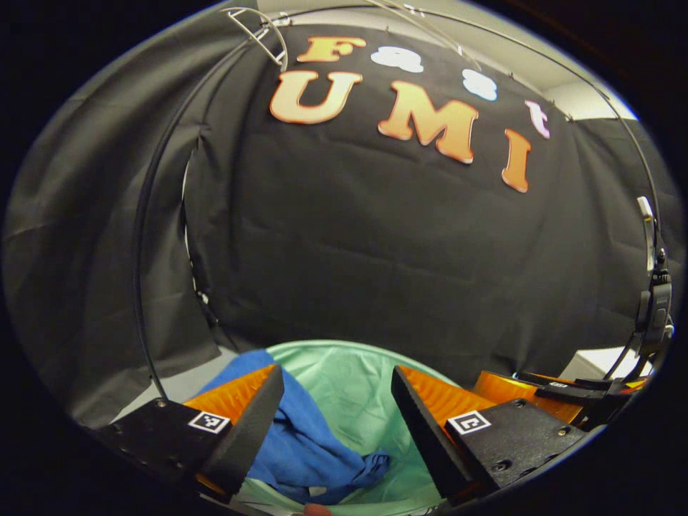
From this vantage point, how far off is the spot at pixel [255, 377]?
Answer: Around 12.4 cm.
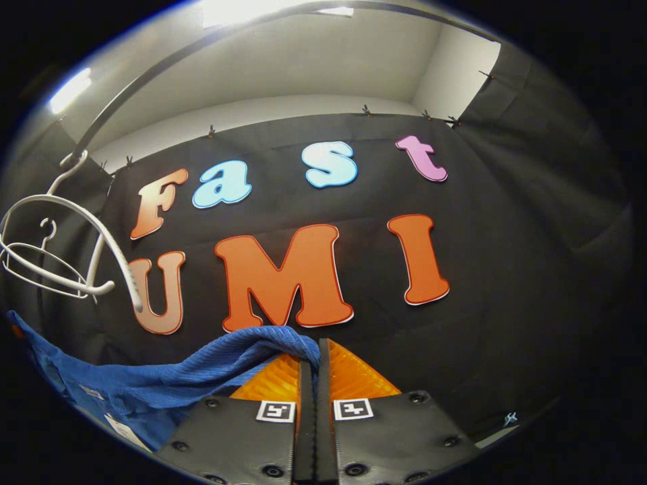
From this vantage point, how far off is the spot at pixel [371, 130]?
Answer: Around 79.8 cm.
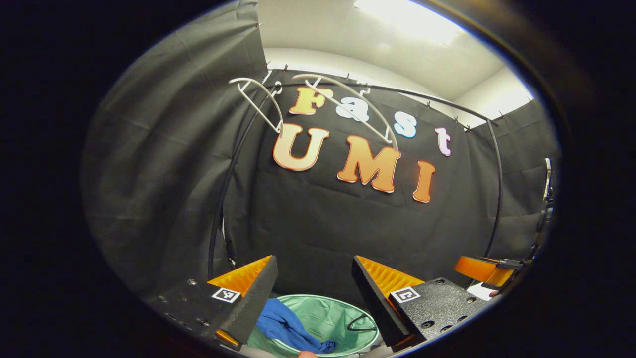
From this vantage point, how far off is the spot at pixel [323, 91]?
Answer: Around 100.0 cm.
